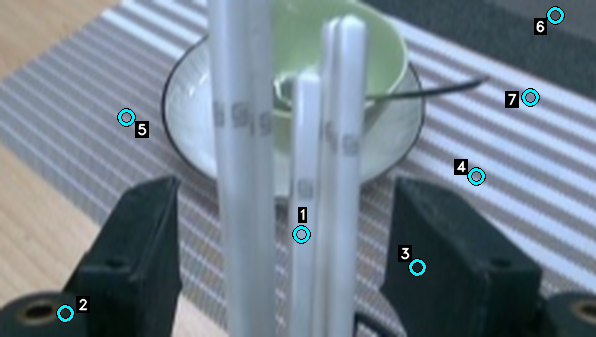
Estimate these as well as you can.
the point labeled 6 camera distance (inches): 57.0
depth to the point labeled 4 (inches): 14.8
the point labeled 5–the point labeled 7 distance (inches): 12.1
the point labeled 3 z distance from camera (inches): 3.6
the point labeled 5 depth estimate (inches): 15.9
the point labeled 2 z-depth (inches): 2.5
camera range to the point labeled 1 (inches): 6.0
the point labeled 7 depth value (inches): 16.6
